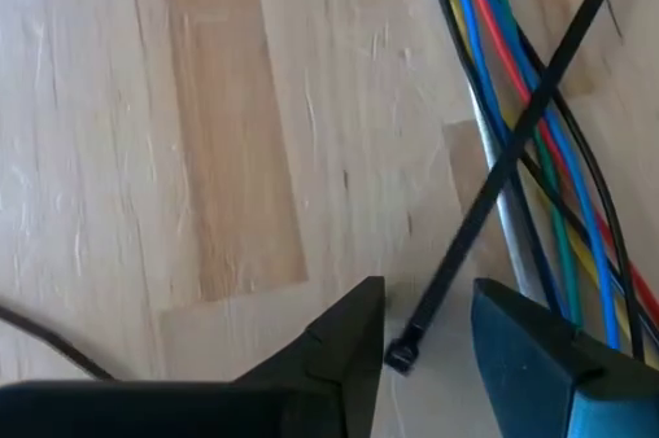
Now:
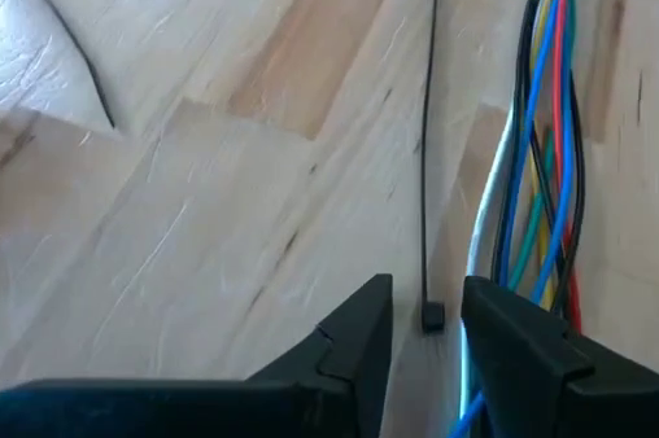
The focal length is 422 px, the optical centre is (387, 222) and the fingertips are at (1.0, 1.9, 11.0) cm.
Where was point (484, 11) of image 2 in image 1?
[386, 6]
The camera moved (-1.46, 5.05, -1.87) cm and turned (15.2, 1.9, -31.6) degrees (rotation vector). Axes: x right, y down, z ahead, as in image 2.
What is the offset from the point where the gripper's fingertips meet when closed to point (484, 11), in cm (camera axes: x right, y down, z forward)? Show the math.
Match in image 1: (386, 6)
Lens distortion: small
With the camera's turn undone = (386, 6) rotated by (-15.2, -1.9, 31.6) degrees = (448, 153)
Parallax in y = 153 - 11 = 142 px
Pixels from centre = 153 - 222 = -69 px
Depth = (focal length * move down - pixels from centre * move ahead) / parallax = (422 * 5.05 - (-69) * (-1.87)) / 142 = (2131.1 - 129.03) / 142 = 2002.07 / 142 = 14.1 cm
Right of the camera ~ 3.3 cm
Down from the camera ~ -7.2 cm
From the fingertips = (right, down, depth) - fingertips = (3.3, -7.2, 14.1) - (1.0, 1.9, 11.0) = (2.3, -9.1, 3.1) cm
Between the fingers? no
